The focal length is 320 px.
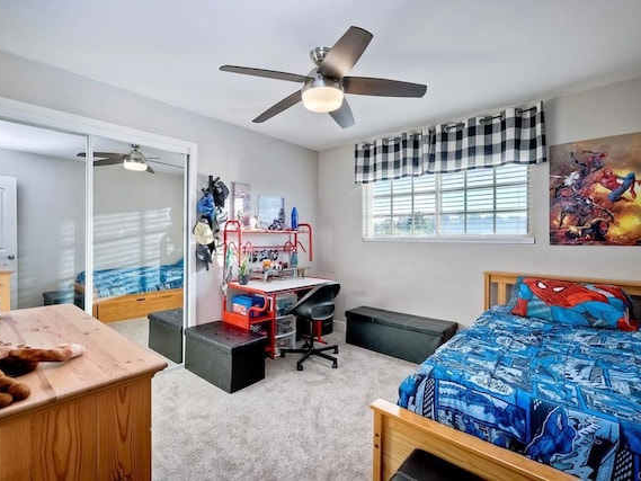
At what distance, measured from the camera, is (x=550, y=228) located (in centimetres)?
292

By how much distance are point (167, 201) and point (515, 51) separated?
10.2ft

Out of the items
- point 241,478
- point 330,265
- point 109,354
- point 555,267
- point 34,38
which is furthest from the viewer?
point 330,265

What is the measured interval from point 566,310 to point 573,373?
1.08m

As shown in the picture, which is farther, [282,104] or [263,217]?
[263,217]

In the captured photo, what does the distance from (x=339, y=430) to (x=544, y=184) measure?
2724 mm

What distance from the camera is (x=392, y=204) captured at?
13.1 feet

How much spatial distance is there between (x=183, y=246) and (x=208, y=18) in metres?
2.04

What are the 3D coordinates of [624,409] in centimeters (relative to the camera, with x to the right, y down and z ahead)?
(115, 64, 124)

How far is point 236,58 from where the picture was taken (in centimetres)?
224

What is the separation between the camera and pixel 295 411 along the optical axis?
2340mm

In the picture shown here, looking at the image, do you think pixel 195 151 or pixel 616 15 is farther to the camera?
pixel 195 151

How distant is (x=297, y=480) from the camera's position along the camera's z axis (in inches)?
67.1

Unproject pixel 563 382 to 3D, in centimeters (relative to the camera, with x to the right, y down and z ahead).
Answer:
(109, 64, 147)

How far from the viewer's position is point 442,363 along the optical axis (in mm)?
1658

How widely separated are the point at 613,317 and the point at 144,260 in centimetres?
383

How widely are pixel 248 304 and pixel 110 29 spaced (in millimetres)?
2351

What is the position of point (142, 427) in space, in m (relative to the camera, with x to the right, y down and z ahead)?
(-0.57, 0.60, 1.03)

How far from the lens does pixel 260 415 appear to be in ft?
7.51

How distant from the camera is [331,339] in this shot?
400 centimetres

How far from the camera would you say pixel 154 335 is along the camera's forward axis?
3279 millimetres

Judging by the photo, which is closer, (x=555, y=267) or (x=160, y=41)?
(x=160, y=41)

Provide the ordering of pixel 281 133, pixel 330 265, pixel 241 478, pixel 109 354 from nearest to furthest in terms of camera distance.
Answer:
pixel 109 354 → pixel 241 478 → pixel 281 133 → pixel 330 265
